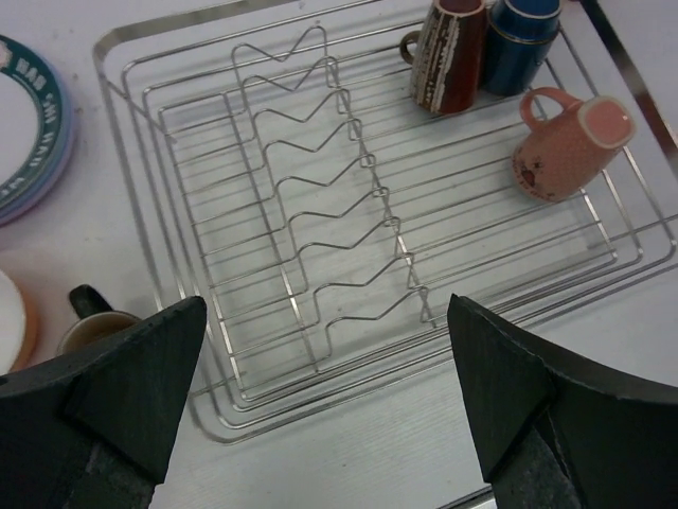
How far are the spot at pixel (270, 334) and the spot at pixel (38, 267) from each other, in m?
0.217 metres
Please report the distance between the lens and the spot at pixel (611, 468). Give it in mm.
62 millimetres
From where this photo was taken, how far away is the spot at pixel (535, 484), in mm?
84 millimetres
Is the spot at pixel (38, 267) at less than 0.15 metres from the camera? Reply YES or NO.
NO
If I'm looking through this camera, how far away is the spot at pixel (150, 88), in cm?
41.1 centimetres
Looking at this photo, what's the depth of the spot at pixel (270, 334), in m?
0.370 metres
